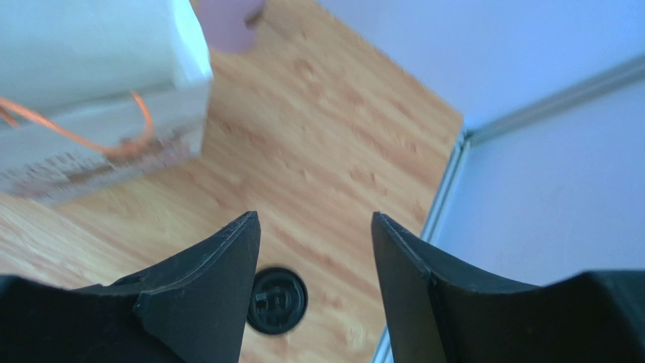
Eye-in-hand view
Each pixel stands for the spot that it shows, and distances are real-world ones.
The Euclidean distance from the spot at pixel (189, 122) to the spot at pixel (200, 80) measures 82 millimeters.
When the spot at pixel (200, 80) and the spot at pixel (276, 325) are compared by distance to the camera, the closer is the spot at pixel (200, 80).
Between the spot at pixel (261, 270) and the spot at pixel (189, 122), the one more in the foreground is the spot at pixel (189, 122).
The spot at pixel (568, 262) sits 431 millimeters from the camera.
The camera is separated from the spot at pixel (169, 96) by 277 millimeters.
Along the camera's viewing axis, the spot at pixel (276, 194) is 550 millimeters out.
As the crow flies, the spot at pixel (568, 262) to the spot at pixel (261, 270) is 433 millimeters.
